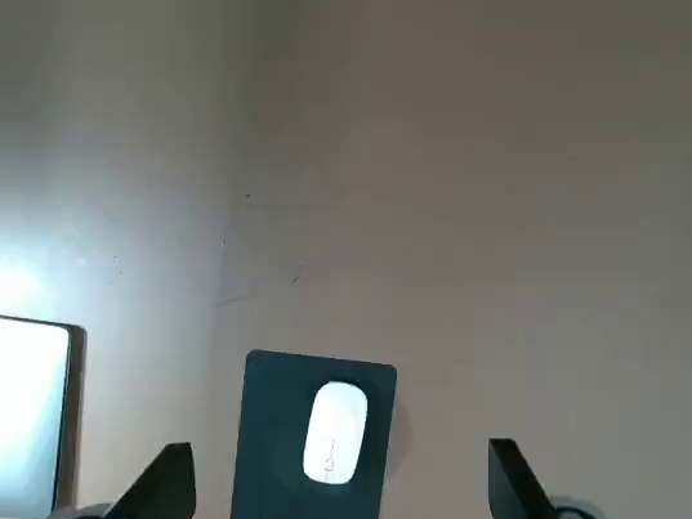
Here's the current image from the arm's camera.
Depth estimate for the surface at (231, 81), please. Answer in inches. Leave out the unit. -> 20.7
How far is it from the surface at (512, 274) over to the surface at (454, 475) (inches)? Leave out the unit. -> 9.2
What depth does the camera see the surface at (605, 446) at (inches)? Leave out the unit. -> 21.1
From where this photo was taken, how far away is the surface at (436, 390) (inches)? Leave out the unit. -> 21.2
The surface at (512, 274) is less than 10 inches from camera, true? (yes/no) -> no
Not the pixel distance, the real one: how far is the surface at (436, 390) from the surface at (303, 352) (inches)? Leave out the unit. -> 5.9
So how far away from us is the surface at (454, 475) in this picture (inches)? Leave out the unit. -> 21.4
